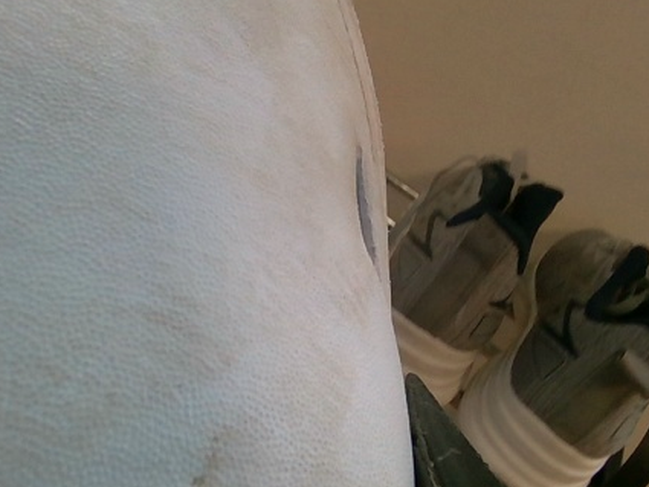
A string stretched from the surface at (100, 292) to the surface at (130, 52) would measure 25 mm.
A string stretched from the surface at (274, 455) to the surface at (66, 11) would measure 49 mm.
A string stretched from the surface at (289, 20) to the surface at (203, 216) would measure 35 mm.
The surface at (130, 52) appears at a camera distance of 63 mm.
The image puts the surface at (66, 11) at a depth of 62 mm.
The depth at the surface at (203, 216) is 62 mm.
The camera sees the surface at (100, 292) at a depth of 56 mm.
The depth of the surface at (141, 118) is 62 mm.
